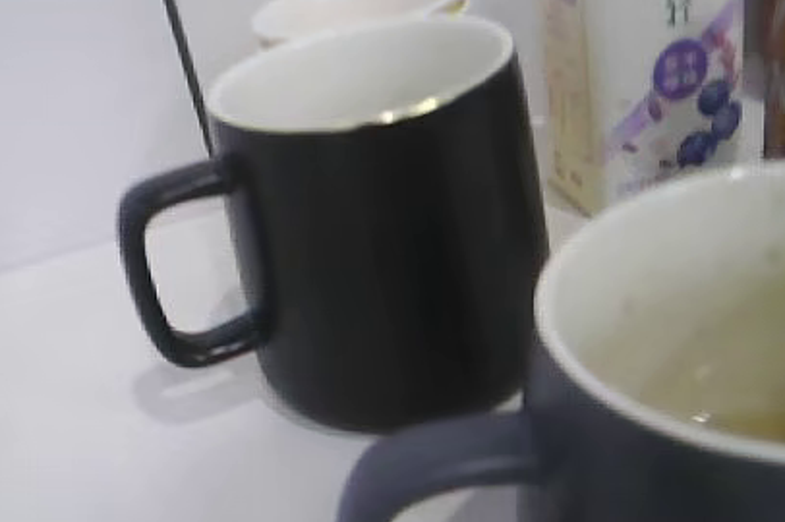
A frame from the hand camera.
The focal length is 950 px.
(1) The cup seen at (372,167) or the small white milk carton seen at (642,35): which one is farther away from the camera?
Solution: small white milk carton
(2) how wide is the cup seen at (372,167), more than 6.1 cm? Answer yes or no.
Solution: yes
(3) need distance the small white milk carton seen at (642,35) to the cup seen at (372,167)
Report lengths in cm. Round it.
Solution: 13
